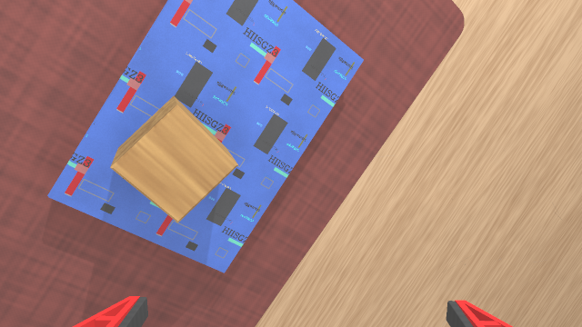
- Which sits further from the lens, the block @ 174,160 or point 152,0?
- That's point 152,0.
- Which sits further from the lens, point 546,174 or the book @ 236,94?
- That's point 546,174.
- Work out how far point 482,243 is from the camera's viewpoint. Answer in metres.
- 0.443 metres from the camera.
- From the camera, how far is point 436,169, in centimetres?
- Looks like 39.4 centimetres.
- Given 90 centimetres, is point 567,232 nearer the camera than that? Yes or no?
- Yes.
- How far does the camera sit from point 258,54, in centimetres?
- Estimated at 28.1 centimetres.
